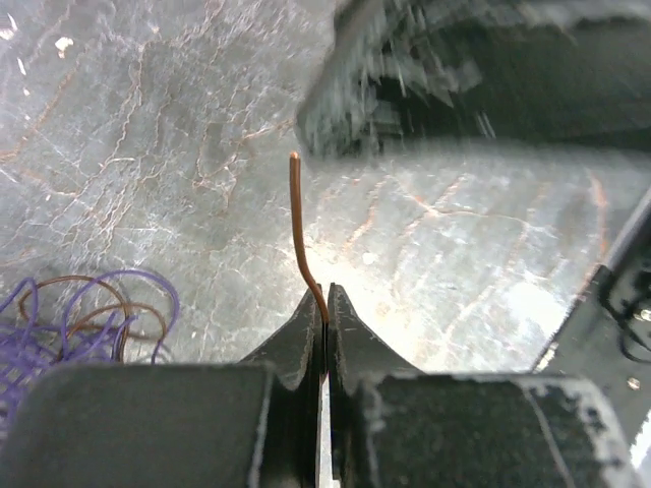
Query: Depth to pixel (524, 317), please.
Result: about 0.289 m
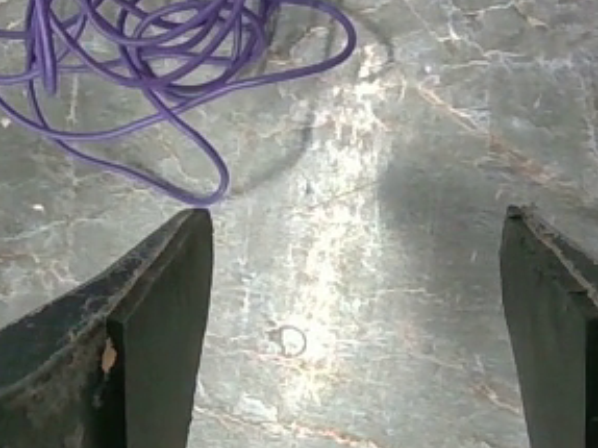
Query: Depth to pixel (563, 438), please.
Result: about 0.106 m
